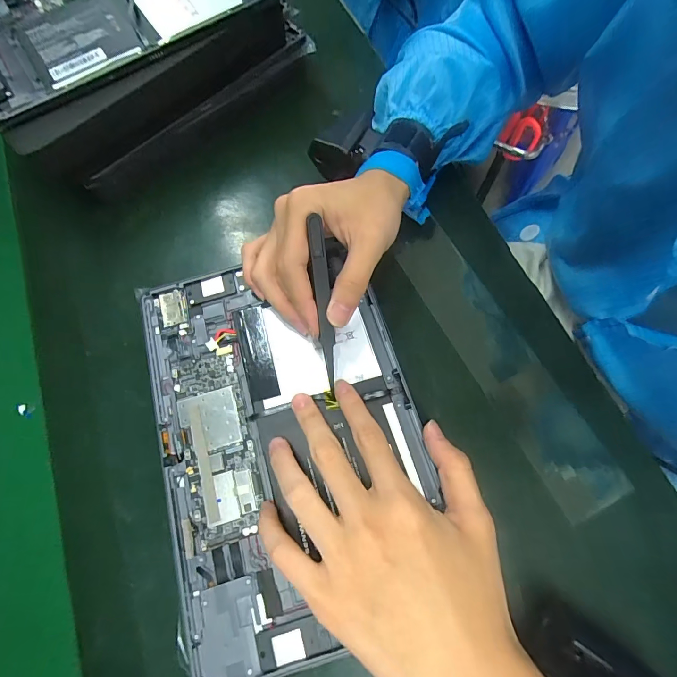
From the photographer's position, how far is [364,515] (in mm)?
185

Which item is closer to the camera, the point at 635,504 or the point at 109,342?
the point at 635,504

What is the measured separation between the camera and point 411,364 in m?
0.28

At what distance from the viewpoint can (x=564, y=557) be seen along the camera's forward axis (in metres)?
0.24

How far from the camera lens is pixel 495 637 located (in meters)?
0.17

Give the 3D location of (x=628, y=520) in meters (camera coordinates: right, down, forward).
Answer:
(0.186, 0.118, 0.245)

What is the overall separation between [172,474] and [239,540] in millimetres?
60

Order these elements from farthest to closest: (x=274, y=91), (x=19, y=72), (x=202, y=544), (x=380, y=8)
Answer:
1. (x=380, y=8)
2. (x=274, y=91)
3. (x=19, y=72)
4. (x=202, y=544)

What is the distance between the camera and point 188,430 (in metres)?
0.25

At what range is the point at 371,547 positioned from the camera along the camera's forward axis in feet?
0.58

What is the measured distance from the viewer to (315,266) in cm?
23.3

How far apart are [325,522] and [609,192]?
10.87 inches

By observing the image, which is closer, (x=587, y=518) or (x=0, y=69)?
(x=587, y=518)

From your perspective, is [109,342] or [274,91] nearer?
[109,342]

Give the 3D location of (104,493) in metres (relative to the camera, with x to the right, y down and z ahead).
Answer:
(-0.169, 0.112, 0.268)

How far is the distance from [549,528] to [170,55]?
0.44 metres

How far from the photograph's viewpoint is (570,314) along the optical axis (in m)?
0.35

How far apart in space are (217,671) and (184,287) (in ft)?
0.79

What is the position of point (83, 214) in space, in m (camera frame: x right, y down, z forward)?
(-0.228, -0.109, 0.331)

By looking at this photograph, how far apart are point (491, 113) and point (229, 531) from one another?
36.2cm

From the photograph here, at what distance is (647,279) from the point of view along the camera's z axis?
0.863 ft

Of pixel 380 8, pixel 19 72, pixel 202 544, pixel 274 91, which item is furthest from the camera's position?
pixel 380 8

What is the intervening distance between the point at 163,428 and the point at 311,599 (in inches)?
5.53
